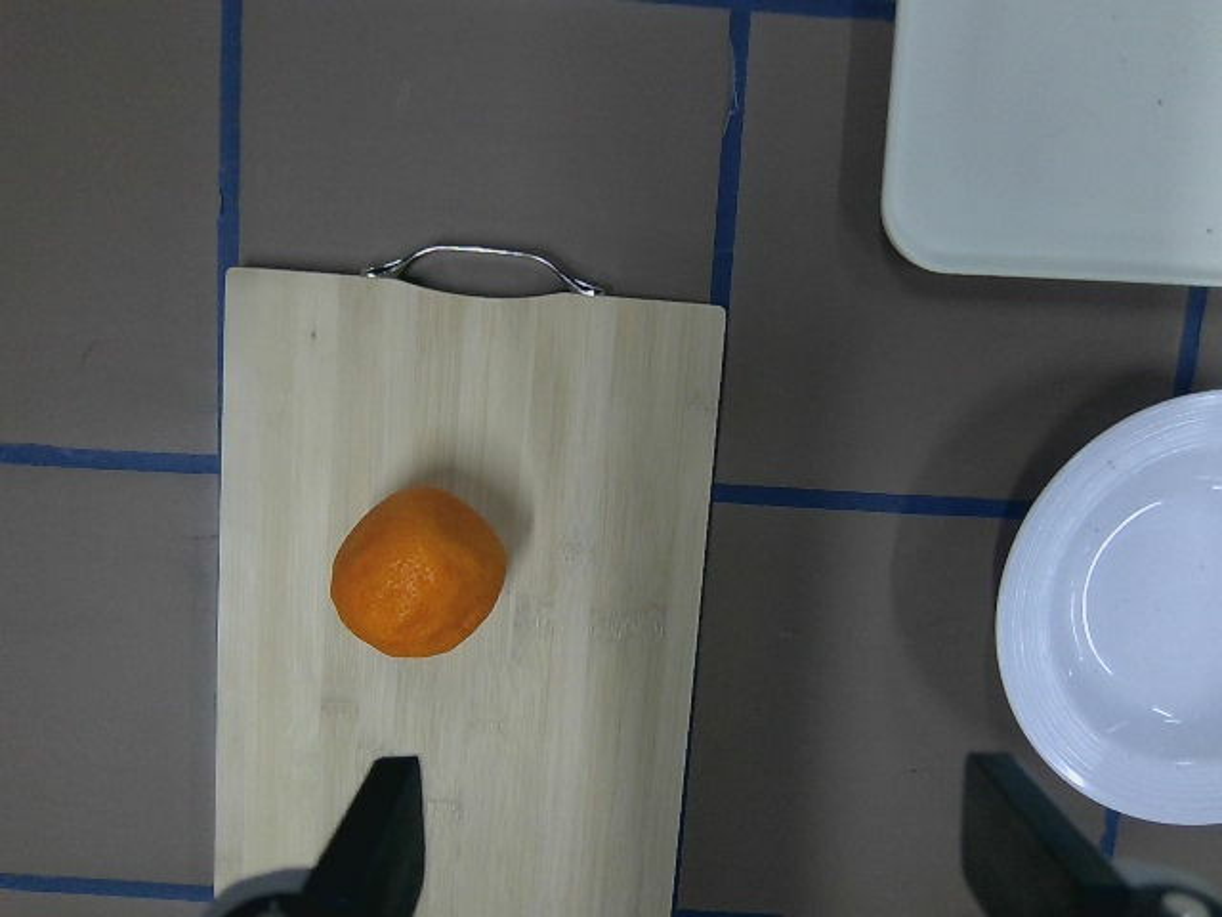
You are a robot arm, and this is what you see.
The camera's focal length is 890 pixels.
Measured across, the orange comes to eight centimetres.
